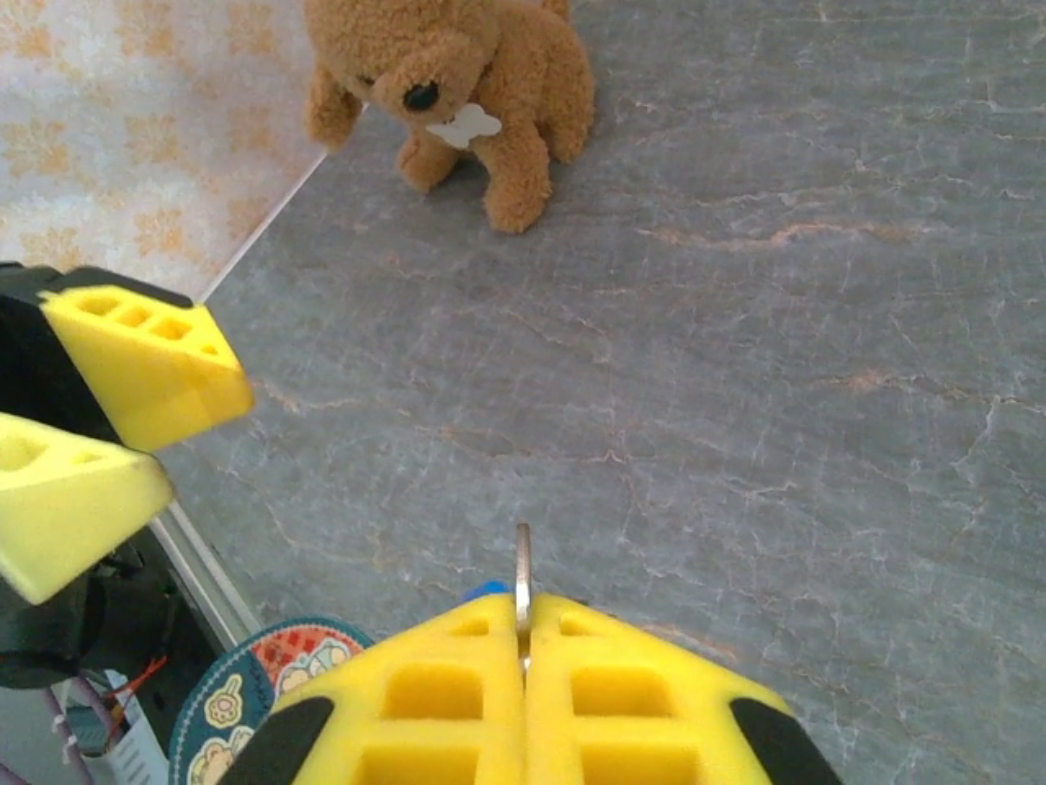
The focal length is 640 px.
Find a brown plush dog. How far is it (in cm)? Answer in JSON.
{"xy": [484, 77], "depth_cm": 42.7}
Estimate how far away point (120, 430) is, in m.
0.205
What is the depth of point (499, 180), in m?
0.481
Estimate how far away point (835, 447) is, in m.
0.352
